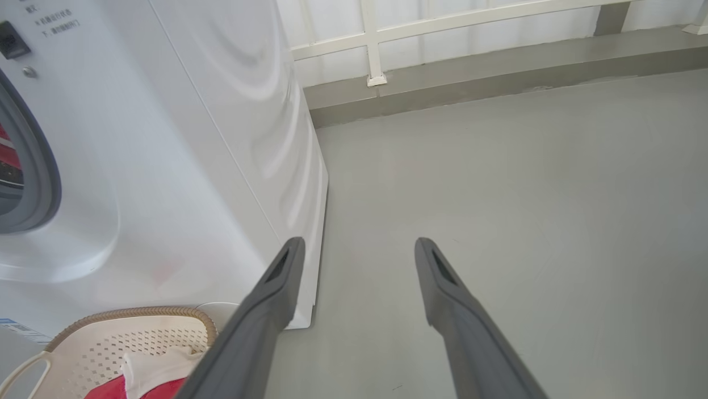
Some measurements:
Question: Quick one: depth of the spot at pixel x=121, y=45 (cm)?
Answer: 18.6 cm.

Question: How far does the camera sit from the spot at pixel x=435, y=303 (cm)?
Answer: The depth is 8.4 cm.

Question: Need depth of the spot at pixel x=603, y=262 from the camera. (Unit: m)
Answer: Approximately 0.486 m.

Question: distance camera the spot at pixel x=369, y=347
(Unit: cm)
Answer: Depth: 44.3 cm.

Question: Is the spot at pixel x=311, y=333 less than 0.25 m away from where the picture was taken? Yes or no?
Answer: no

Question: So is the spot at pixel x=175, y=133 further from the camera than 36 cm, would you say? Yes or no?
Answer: no

